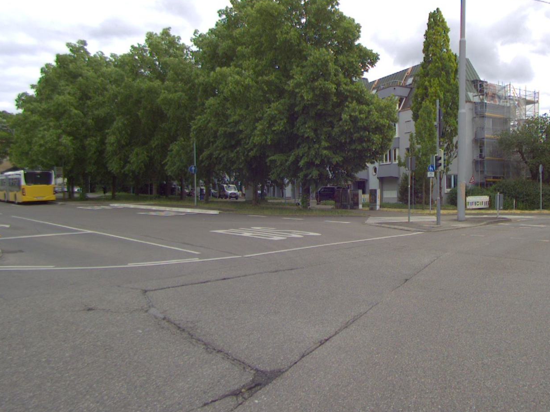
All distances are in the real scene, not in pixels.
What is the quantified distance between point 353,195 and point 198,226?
55.3 feet

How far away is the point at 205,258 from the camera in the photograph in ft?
33.1

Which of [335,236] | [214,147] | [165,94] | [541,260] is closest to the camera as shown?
[541,260]

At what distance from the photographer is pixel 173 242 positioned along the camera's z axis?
1321 cm

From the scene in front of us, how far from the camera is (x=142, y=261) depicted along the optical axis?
385 inches

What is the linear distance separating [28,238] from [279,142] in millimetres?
15108

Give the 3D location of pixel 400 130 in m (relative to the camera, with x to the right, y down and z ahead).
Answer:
(13.38, -7.79, 45.31)

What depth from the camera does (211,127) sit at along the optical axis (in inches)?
1217

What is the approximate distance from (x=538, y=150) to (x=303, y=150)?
24.5 m

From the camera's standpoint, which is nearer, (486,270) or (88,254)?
(486,270)

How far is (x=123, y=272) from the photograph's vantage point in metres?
8.60

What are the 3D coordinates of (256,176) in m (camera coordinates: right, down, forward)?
(-1.31, -2.12, 33.40)

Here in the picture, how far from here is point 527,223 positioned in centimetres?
1774

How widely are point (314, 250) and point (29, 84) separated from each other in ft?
163

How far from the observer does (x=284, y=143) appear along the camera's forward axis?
94.5ft

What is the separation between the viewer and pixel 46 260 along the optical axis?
1004 centimetres

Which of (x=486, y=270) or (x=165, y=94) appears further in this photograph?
(x=165, y=94)

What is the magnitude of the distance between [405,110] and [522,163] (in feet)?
41.4

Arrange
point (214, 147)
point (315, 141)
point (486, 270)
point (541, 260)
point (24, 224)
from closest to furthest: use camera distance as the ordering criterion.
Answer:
point (486, 270) → point (541, 260) → point (24, 224) → point (315, 141) → point (214, 147)

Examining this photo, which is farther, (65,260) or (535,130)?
(535,130)

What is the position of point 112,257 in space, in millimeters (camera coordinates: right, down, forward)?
(-3549, 1097, 10386)

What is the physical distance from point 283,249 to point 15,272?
5.54 metres

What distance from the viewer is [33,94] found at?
4596 cm
